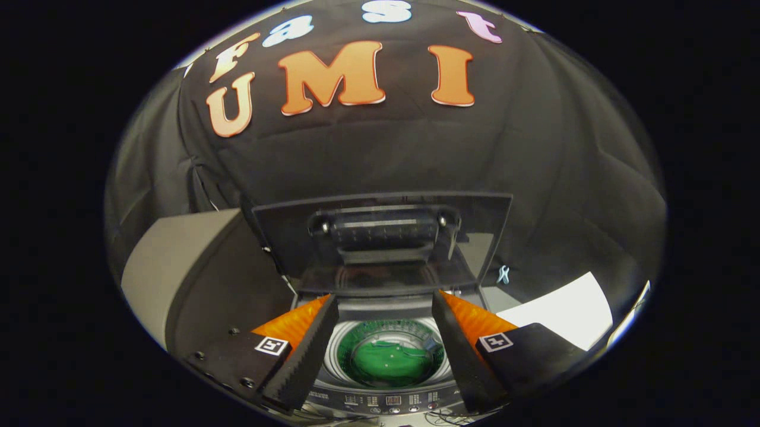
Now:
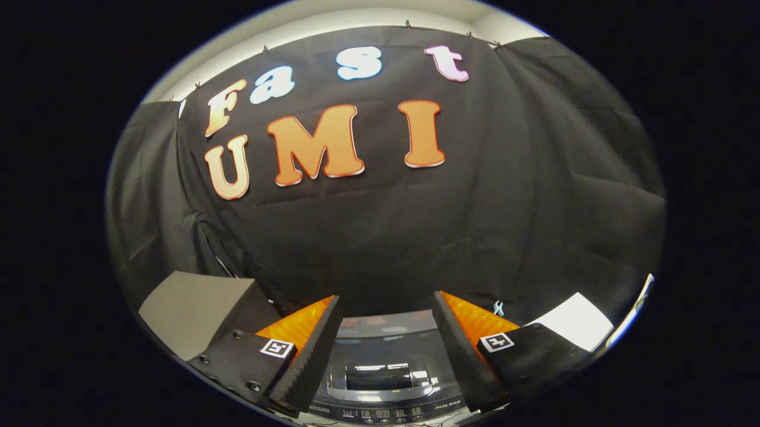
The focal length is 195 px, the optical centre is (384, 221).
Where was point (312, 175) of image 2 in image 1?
[324, 103]
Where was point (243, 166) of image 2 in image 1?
[247, 101]
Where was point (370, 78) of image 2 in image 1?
[398, 23]
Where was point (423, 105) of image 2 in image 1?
[455, 52]
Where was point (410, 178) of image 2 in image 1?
[435, 115]
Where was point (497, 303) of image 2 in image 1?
[504, 268]
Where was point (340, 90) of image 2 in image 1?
[364, 30]
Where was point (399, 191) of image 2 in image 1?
[421, 126]
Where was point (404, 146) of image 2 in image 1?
[432, 82]
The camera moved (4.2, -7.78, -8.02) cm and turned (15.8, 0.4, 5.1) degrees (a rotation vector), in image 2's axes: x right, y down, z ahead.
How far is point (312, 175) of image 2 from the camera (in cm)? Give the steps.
In image 1: (324, 103)
Lens distortion: too large to triangulate
Depth ≈ 74.4 cm
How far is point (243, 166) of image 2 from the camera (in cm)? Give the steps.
In image 1: (247, 101)
Lens distortion: too large to triangulate
Depth ≈ 70.8 cm
